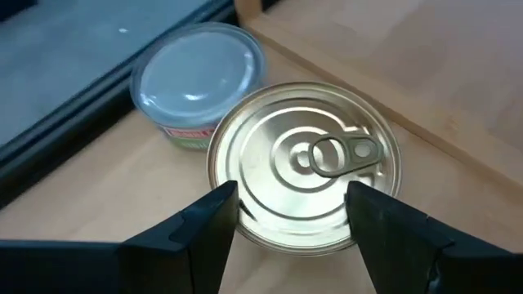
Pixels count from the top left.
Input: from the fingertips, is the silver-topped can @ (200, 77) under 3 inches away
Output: no
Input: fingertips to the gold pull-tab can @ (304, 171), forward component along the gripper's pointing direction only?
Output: 0.3 inches
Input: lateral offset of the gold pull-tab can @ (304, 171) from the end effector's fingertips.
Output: right: 0.3 inches
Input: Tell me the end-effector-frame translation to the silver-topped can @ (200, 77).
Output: left: 1.9 inches, up: 1.6 inches, forward: 2.7 inches
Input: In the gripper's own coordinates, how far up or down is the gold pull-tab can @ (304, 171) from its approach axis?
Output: up: 0.3 inches
